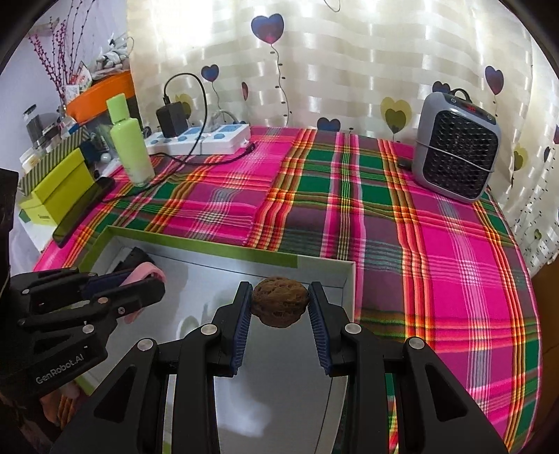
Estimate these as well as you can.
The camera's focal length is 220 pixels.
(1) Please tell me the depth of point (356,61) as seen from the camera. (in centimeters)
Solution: 27.5 centimeters
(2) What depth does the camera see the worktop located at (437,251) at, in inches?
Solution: 6.7 inches
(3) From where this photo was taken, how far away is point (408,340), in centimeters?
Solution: 6.5 centimeters
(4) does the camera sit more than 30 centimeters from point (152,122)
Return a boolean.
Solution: true
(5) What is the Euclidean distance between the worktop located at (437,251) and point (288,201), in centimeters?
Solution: 16.7 centimeters
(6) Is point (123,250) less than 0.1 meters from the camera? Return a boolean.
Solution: false
